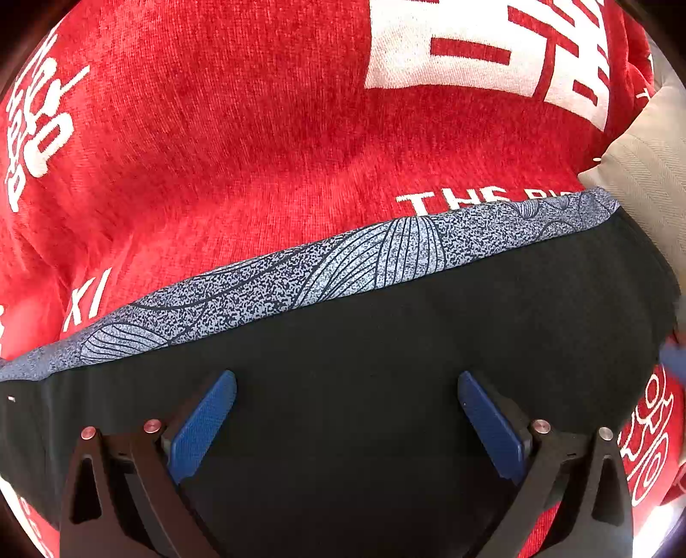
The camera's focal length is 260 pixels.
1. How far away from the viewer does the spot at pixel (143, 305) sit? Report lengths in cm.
About 11.3 centimetres.
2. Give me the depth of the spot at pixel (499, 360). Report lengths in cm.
About 12.7 centimetres.
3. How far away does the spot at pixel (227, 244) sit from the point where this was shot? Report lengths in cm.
About 16.1 centimetres.
